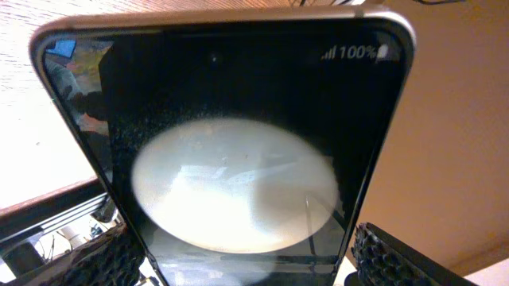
(1) how far the phone from gripper fingers
A rough figure will do.
Solution: My estimate: 6 cm.
